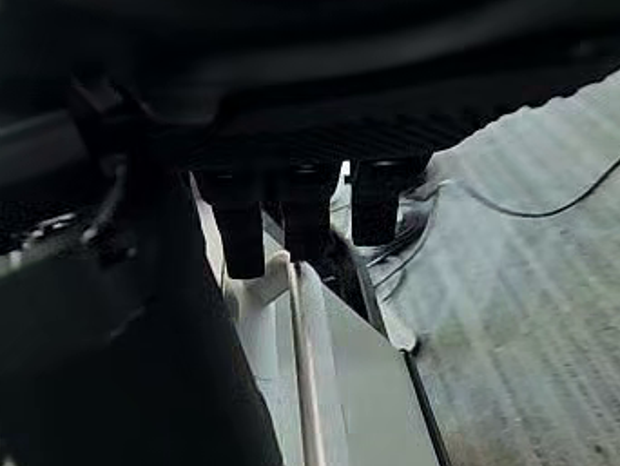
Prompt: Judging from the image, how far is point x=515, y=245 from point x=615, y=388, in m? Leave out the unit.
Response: 0.321

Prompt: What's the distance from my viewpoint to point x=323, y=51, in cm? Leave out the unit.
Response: 5.5

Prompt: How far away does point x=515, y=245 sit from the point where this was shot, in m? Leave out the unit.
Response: 0.958

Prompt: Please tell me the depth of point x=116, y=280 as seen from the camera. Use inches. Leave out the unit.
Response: 2.6

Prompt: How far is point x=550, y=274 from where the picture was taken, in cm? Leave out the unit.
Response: 86.7

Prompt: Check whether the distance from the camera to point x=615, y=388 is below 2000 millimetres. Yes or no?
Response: yes

